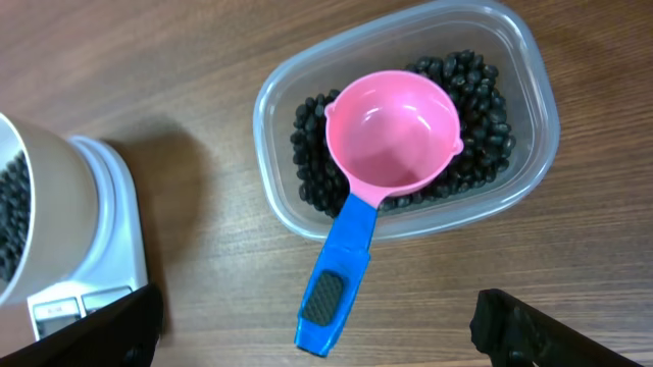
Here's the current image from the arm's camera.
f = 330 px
(1) Estimate how far from the lens the spot at pixel (134, 35) is. (Unit: centimetres)
Solution: 34.6
(2) Which object lies further away from the lens, the spot at pixel (635, 316) or the spot at pixel (173, 345)?
Solution: spot at pixel (173, 345)
(3) how far is it the spot at pixel (573, 297) to the spot at pixel (55, 227)
(Unit: centimetres)
Solution: 36.5
(4) Check if the spot at pixel (573, 297) is closer to camera than the spot at pixel (55, 227). Write 1 for yes and 0 for no.
Solution: 1
(5) how far apart the spot at pixel (522, 88) and the spot at pixel (134, 35)
(Unit: centimetres)
Solution: 36.7
(6) Along the viewing direction, how far away is the spot at pixel (129, 237)? (Unit: centimetres)
Solution: 30.4
(7) How far is the spot at pixel (522, 88) from me, looking through this camera? (Unit: centimetres)
Solution: 16.8
(8) How far from the spot at pixel (129, 237) is the spot at pixel (173, 345)? (Unit: centimetres)
Solution: 11.0
